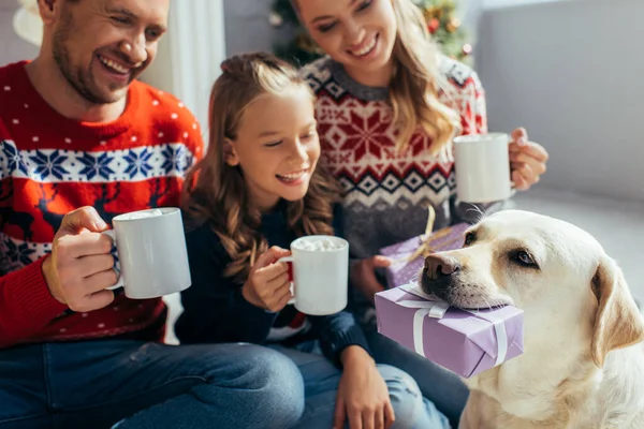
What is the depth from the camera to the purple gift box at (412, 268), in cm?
139.2
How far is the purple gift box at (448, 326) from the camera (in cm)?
84.4
